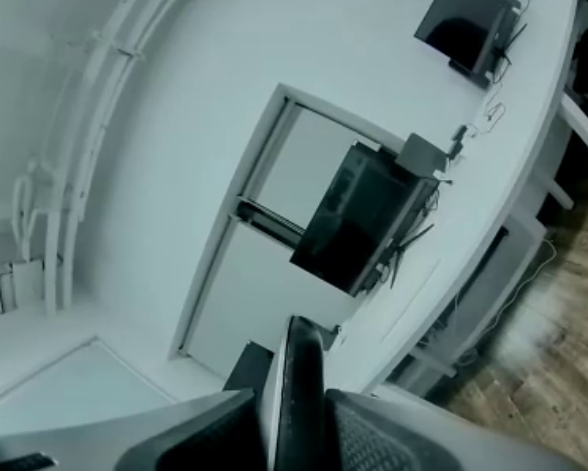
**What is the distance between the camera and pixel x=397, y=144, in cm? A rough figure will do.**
127 centimeters

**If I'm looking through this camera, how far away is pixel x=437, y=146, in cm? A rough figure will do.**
114 centimeters

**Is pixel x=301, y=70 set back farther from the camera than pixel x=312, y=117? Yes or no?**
No

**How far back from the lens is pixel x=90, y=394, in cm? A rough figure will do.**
113 centimeters

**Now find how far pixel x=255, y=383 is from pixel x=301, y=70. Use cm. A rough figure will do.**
187 centimeters

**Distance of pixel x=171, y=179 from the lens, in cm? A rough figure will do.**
150 centimeters

